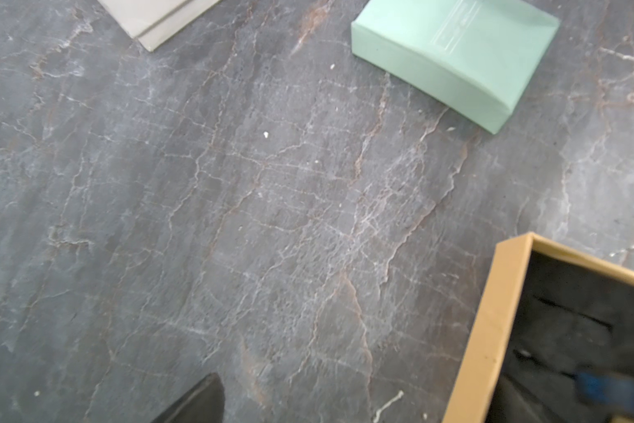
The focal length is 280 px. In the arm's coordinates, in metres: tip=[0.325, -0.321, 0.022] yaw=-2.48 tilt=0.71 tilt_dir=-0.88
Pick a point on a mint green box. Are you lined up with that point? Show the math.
Mint green box: pixel (452, 34)
Spot straight below the gripper: (359, 370)
Error right in the picture ≈ 0.041 m
Error up in the picture ≈ 0.133 m
Picture right, in the arm's axes = (cos(yaw), sin(yaw)) = (cos(-2.48), sin(-2.48)) = (-0.789, -0.614)
Picture up, in the arm's axes = (-sin(yaw), cos(yaw)) = (0.614, -0.789)
Move = error right × picture right + error up × picture up = 0.041 × (-0.789, -0.614) + 0.133 × (0.614, -0.789) = (0.049, -0.130) m
New position = tip + move = (0.325, -0.321) + (0.049, -0.130) = (0.374, -0.451) m
Length of the move = √(0.049² + (-0.130)²) = 0.139 m
Lined up (within 0.02 m)? 0.139 ≥ 0.02, so no
